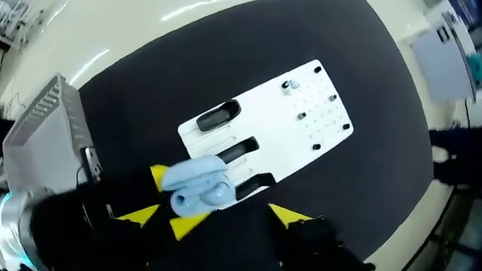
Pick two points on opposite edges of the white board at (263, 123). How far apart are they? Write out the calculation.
True size ≈ 15.9 cm
Endpoints: (248, 91), (288, 176)
Apparent size = √((288 - 248)² + (176 - 91)²) = 94 px
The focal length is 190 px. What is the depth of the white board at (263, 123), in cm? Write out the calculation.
Distance from the camera = focal length × true size / apparent size = 190 × 15.9 / 94 = 32.1 cm
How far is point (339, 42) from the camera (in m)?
0.314
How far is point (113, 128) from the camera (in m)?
0.309
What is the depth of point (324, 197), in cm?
30.1
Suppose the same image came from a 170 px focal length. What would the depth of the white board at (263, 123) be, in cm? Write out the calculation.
Distance from the camera = focal length × true size / apparent size = 170 × 15.9 / 94 = 28.8 cm
